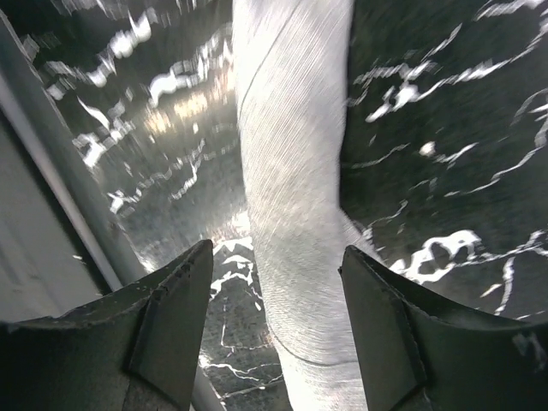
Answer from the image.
depth at point (252, 122): 183 mm
point (124, 100) camera range: 205 mm
point (397, 203) camera distance: 190 mm
3D dist point (462, 255) to point (10, 118): 302 mm
depth of point (426, 68): 171 mm
which farther point (462, 255) or point (10, 118): Point (10, 118)
point (233, 233) camera distance: 213 mm
